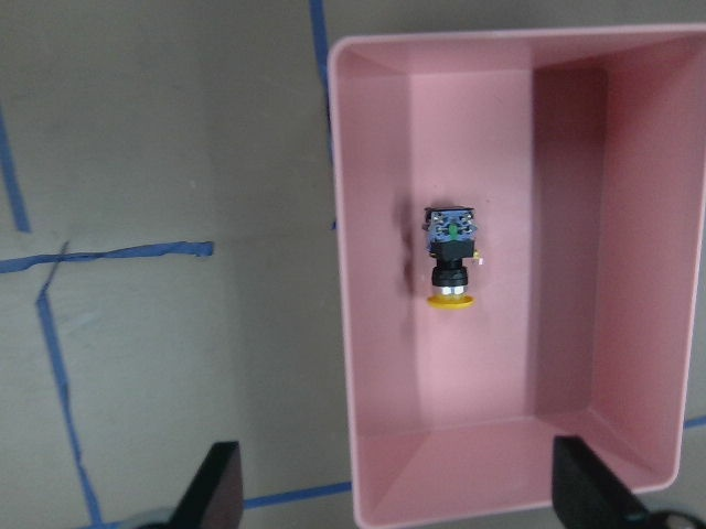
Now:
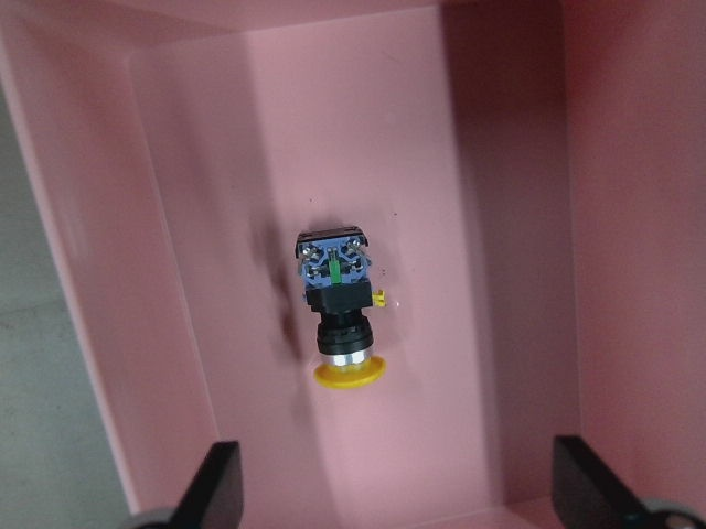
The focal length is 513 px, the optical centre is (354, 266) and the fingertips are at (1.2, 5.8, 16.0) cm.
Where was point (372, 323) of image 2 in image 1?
[468, 270]
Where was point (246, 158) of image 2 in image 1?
[399, 155]
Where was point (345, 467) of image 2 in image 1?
[431, 375]
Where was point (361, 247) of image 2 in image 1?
[470, 218]
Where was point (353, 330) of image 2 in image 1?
[459, 271]
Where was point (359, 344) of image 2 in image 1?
[460, 281]
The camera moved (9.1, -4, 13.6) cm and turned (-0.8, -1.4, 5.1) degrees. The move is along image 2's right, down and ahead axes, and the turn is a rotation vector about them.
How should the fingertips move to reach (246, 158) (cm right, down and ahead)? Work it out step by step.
Match in image 1: (399, 155)
Lens distortion: small
Without the rotation = (399, 155) rotated by (0.8, 1.4, -5.1) degrees = (401, 143)
Shift in x = 401 − 246 = 155 px
Pixels from centre = 401 − 354 = 47 px
Depth = (focal length × move right − pixels from centre × move ahead) ÷ shift = (513 × 9.1 − 47 × 13.6) ÷ 155 = (4668.3 − 639.2) ÷ 155 = 4029.1 ÷ 155 = 26.0 cm
Right of the camera = (x − centre x) × depth ÷ focal length = (246 − 354) × 26.0 ÷ 513 = -5.5 cm
Down from the camera = (y − centre y) × depth ÷ focal length = (158 − 266) × 26.0 ÷ 513 = -5.5 cm
From the fingertips = (right, down, depth) − fingertips = (-5.5, -5.5, 26.0) − (1.2, 5.8, 16.0) = (-6.7, -11.3, 10.0) cm
Would the fingertips close on that exact spot? no
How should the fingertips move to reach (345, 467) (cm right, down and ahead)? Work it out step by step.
Match in image 1: (431, 375)
Lens distortion: small
Without the rotation = (431, 375) rotated by (0.8, 1.4, -5.1) degrees = (453, 360)
Shift in x = 453 − 345 = 108 px
Pixels from centre = 453 − 354 = 99 px
Depth = (focal length × move right − pixels from centre × move ahead) ÷ shift = (513 × 9.1 − 99 × 13.6) ÷ 108 = (4668.3 − 1346.4) ÷ 108 = 3321.9 ÷ 108 = 30.8 cm
Right of the camera = (x − centre x) × depth ÷ focal length = (345 − 354) × 30.8 ÷ 513 = -0.5 cm
Down from the camera = (y − centre y) × depth ÷ focal length = (467 − 266) × 30.8 ÷ 513 = 12.1 cm
From the fingertips = (right, down, depth) − fingertips = (-0.5, 12.1, 30.8) − (1.2, 5.8, 16.0) = (-1.7, 6.3, 14.8) cm
Would the fingertips close on that exact spot? no
